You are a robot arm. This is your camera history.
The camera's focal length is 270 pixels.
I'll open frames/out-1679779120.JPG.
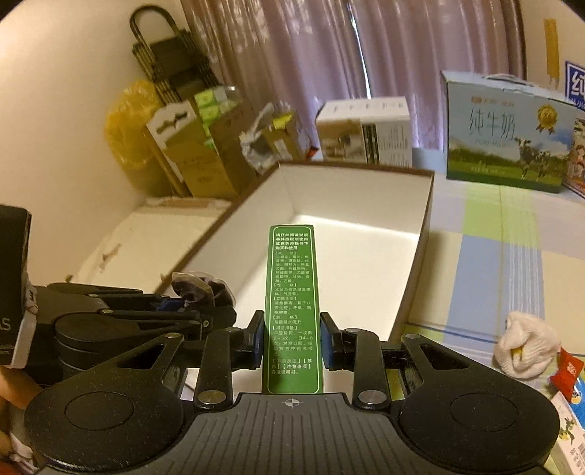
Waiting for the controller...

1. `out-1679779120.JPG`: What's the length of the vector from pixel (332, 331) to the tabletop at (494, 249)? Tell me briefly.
About 369 mm.
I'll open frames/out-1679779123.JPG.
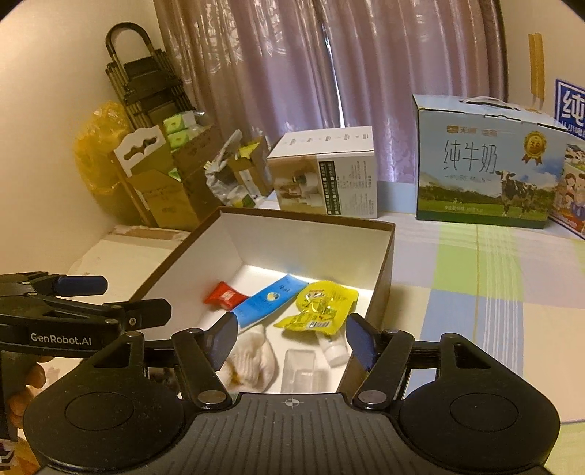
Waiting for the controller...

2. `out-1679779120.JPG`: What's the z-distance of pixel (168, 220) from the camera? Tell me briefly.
1210 mm or so.
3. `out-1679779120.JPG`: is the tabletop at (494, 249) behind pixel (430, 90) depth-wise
no
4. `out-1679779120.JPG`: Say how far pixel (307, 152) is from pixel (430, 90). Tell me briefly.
About 749 mm, straight-line.
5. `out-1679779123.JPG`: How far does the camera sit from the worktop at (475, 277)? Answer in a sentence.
I'd estimate 331 mm.
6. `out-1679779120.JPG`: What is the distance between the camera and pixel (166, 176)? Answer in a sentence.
It's roughly 1320 mm from the lens.
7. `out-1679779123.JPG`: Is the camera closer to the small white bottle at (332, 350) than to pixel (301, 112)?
yes
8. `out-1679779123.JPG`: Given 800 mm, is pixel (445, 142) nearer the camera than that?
yes
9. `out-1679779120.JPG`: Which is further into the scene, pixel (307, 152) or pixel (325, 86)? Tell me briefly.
Pixel (325, 86), by depth.
